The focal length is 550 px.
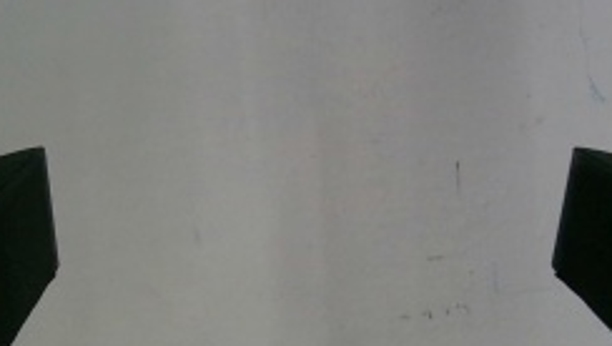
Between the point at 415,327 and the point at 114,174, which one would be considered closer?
the point at 114,174

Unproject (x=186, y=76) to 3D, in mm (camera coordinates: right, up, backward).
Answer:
(-55, 45, -246)

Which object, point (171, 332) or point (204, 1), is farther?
point (171, 332)

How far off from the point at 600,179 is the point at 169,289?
209mm

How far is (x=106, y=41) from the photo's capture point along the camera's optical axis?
24.1cm

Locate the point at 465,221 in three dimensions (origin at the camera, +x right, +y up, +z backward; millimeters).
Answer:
(74, -23, -265)

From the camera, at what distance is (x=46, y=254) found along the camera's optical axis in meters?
0.09

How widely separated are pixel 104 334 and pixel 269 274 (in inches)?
3.36

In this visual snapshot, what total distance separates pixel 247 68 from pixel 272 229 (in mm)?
76

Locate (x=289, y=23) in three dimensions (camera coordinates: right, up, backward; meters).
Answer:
(-0.008, 0.068, -0.246)

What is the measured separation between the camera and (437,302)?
27.0 cm

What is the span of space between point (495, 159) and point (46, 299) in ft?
0.73

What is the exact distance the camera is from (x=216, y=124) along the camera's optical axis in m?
0.25

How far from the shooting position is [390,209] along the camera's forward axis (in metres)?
0.26

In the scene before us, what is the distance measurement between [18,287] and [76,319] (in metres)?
0.20

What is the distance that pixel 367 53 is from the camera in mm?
251

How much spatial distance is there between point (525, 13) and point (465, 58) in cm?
3.4

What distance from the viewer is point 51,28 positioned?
9.37 inches

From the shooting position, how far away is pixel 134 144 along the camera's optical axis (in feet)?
0.82

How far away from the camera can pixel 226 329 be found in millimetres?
264

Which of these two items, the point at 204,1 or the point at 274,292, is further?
the point at 274,292
